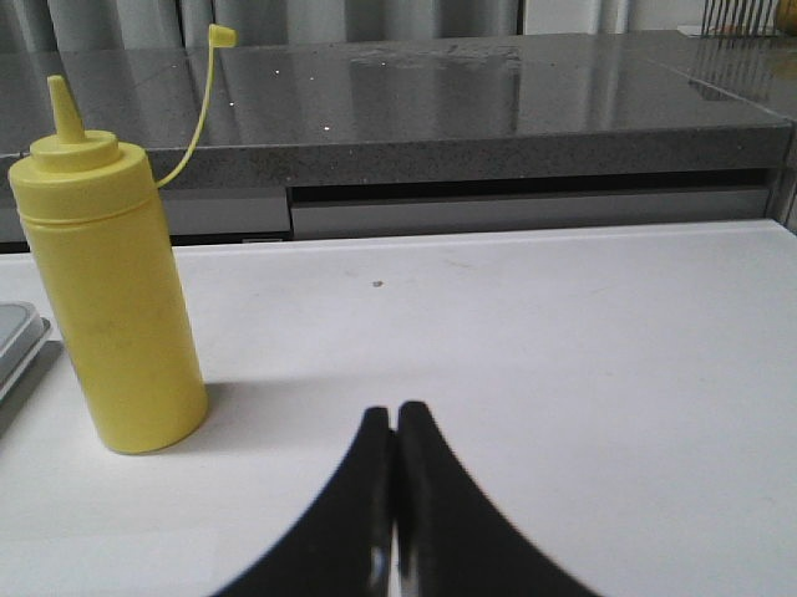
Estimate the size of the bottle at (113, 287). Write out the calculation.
True size: about 20.1 cm
Endpoints: (51, 78), (161, 447)
Apparent size = sqrt((161 - 51)^2 + (447 - 78)^2) = 385 px
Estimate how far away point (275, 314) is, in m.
0.477
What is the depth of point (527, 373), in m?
0.398
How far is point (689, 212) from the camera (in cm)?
59.4
